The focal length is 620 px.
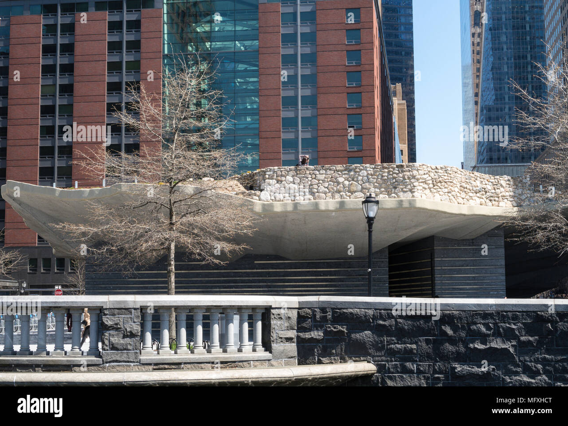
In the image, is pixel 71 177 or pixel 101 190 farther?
pixel 71 177

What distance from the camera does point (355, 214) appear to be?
22216 millimetres

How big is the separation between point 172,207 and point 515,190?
526 inches

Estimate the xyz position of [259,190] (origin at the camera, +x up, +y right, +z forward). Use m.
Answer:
(0.83, -0.92, 23.19)

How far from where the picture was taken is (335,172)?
22.9 metres

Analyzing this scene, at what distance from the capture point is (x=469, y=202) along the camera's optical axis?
23399 millimetres

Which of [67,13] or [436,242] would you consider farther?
[67,13]

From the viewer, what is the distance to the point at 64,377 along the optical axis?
304 inches

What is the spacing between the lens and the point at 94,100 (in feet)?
219

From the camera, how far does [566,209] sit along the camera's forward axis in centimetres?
2368

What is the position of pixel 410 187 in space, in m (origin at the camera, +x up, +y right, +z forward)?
(0.92, 4.56, 22.25)

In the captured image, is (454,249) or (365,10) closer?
(454,249)

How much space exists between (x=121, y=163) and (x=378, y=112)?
52.5 meters

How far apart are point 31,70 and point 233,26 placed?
914 inches

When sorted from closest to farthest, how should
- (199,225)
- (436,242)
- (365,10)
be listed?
(199,225) < (436,242) < (365,10)

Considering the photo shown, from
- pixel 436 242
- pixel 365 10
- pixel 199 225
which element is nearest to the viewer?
pixel 199 225

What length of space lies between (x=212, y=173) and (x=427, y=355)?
1339 centimetres

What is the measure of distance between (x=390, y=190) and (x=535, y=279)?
1843 cm

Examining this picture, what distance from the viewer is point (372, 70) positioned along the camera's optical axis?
211 feet

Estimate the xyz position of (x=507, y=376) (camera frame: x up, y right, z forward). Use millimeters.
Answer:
(-2451, 3350, 9254)

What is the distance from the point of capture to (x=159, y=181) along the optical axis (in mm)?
21536

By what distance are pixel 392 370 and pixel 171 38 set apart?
6351 centimetres

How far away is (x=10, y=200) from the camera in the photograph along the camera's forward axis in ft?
81.8
